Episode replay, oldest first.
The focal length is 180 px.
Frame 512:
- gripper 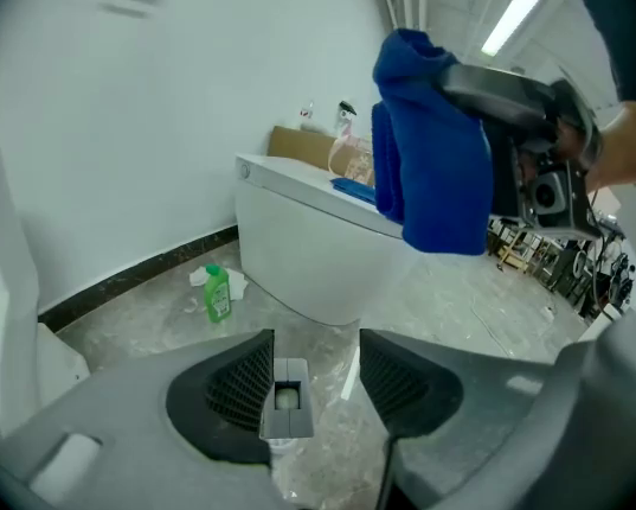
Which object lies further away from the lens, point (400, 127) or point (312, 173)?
Point (312, 173).

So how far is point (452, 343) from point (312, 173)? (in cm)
97.3 cm.

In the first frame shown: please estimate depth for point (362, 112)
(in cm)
179.5 cm.

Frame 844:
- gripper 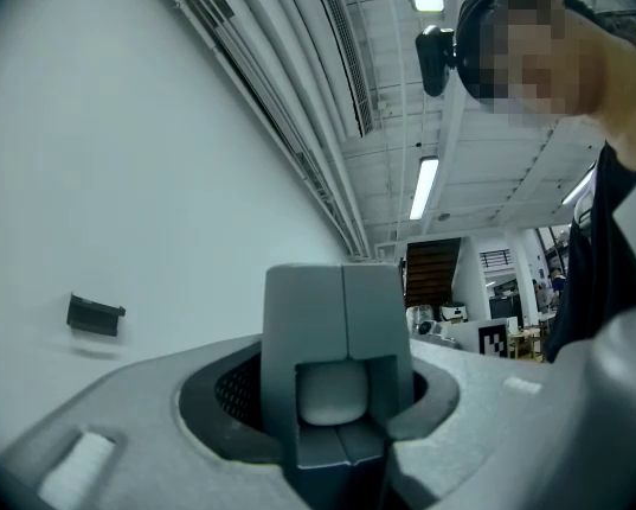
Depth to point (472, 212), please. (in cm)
264.3 cm.

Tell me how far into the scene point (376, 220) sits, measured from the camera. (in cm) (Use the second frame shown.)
320.4 cm.

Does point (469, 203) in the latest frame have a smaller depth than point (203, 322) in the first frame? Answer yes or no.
No.

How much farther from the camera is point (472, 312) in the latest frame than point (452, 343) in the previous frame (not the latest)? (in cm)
232.5 cm.

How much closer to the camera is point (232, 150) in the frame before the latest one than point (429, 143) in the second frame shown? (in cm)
86.5 cm.

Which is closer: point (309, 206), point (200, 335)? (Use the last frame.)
Point (200, 335).

